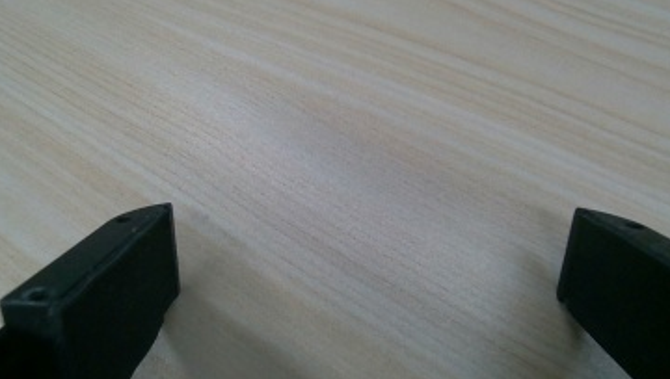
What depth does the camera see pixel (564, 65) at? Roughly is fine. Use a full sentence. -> Relative to the camera, pixel (564, 65) sits at a depth of 13 centimeters.
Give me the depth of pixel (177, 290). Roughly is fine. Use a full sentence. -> Pixel (177, 290) has a depth from the camera of 10 centimeters.
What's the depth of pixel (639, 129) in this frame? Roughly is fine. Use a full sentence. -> The distance between the lens and pixel (639, 129) is 12 centimeters.
